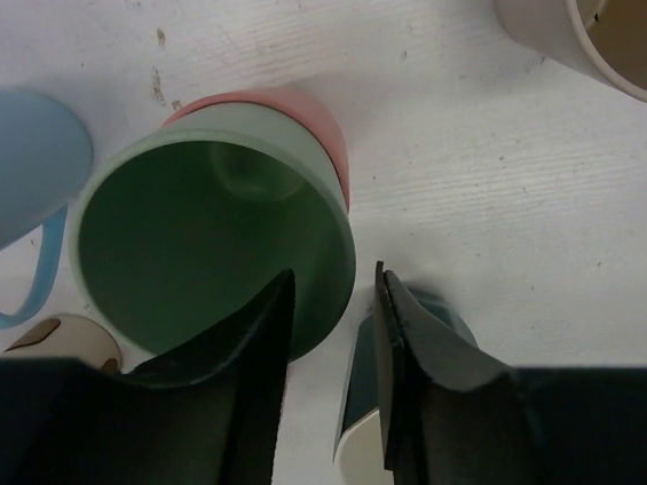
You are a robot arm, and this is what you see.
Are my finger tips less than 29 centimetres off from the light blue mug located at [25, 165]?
yes
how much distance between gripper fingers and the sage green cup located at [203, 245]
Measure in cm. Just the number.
7
